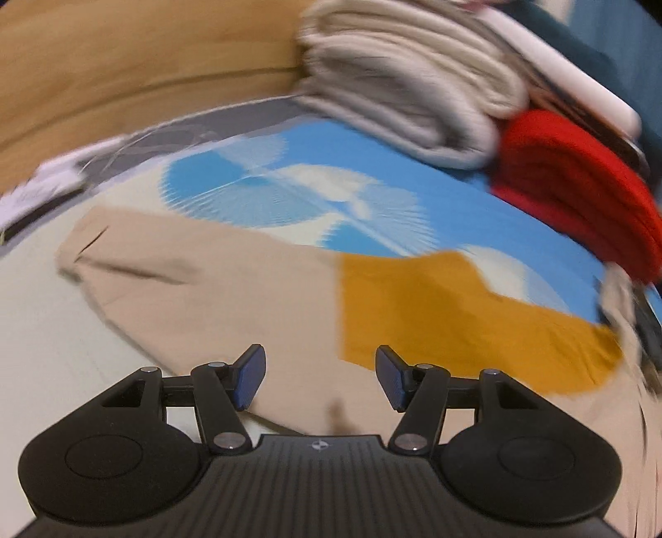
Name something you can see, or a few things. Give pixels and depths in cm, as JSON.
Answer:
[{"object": "red blanket", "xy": [579, 195], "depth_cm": 49.9}, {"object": "coat", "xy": [257, 298], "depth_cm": 28.7}, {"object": "headboard", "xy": [124, 70], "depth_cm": 40.9}]

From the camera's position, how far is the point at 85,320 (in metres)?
0.224

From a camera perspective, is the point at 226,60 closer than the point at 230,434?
No

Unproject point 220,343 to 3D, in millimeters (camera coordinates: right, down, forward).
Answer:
(-87, 57, 247)

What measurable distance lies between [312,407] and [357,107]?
2.312ft

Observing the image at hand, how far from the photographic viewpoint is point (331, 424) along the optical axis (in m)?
0.216

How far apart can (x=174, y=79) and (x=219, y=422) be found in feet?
2.336

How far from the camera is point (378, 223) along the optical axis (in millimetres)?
413

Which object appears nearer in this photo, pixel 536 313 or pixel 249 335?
pixel 249 335

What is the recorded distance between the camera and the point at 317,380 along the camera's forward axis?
24.1 centimetres

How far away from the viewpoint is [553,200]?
55.7cm

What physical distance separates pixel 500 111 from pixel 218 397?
759 millimetres

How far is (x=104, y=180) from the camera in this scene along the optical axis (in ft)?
1.198

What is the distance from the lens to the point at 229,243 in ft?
1.083

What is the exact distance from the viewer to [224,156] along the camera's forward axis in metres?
0.466

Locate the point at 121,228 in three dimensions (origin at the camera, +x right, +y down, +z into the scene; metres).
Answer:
(-0.226, -0.053, 0.286)

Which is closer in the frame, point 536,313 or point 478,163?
point 536,313

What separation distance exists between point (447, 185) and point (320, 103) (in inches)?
16.06
